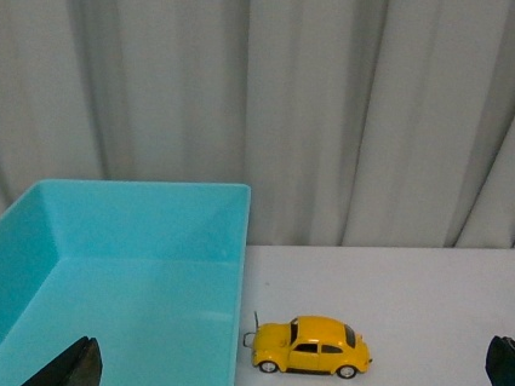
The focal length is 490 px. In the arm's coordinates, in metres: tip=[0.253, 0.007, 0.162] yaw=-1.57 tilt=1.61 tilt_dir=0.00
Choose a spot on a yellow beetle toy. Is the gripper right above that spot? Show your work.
Yellow beetle toy: at (316, 346)
Spot straight below the gripper: below the image
Error right in the image ≈ 0.061 m
Error up in the image ≈ 0.248 m
Image right, in the arm's axes = (cos(yaw), sin(yaw)) = (cos(-1.57), sin(-1.57)) = (0.001, -1.000)
Image up, in the arm's axes = (-sin(yaw), cos(yaw)) = (1.000, 0.001)
Move = error right × image right + error up × image up = 0.061 × (0.001, -1.000) + 0.248 × (1.000, 0.001) = (0.248, -0.061) m
Goal = tip + move = (0.253, 0.007) + (0.248, -0.061) = (0.501, -0.054) m
Distance to move = √(0.248² + (-0.061)²) = 0.255 m
Lined up (within 0.02 m)? 0.255 ≥ 0.02, so no
